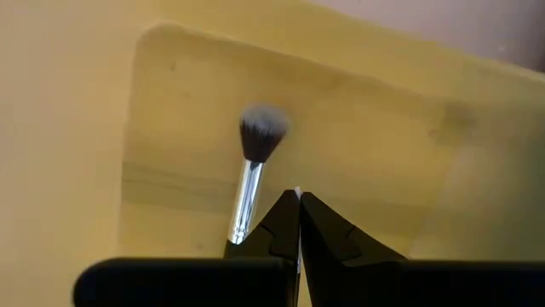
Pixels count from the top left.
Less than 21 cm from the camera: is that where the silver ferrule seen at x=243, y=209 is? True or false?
true

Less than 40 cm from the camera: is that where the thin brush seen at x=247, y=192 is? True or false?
true

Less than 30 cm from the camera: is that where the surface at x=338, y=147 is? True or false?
true

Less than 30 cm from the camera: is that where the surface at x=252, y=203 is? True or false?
true

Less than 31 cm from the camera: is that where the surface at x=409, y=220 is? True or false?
true

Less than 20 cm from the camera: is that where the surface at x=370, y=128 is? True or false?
true

